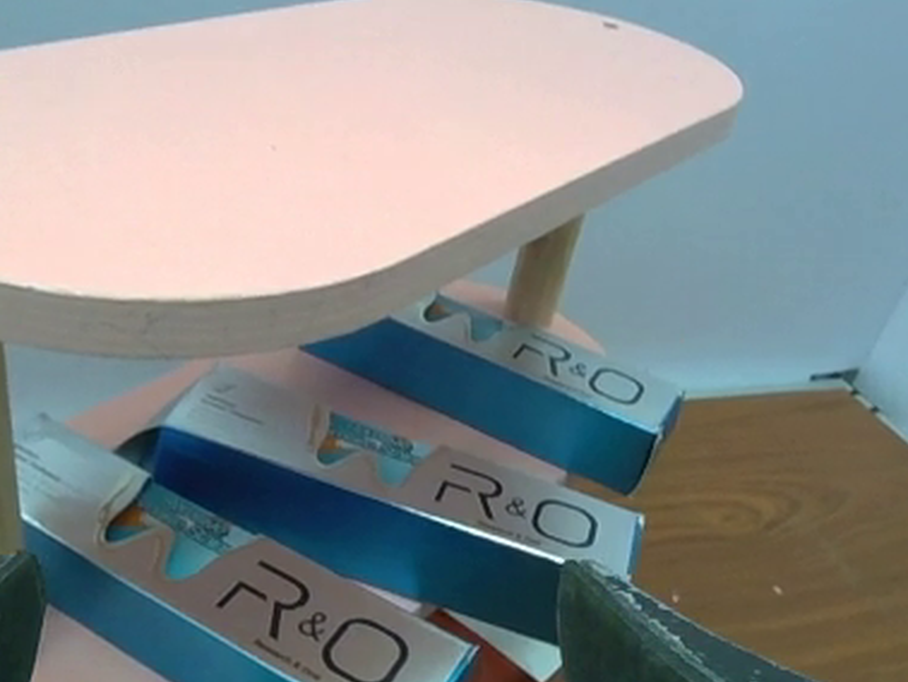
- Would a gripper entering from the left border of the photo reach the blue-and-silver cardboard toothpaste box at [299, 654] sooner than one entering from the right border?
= yes
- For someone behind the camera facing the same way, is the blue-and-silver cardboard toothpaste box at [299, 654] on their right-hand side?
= no
